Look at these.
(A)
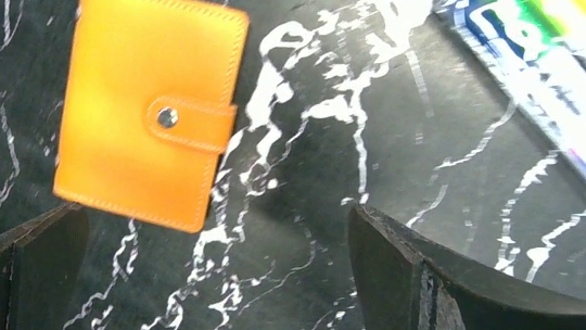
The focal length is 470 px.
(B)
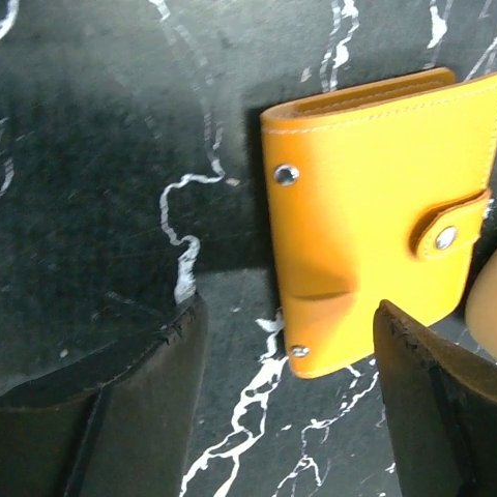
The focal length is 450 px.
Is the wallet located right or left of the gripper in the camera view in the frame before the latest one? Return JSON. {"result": "left"}
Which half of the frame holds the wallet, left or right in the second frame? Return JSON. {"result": "right"}
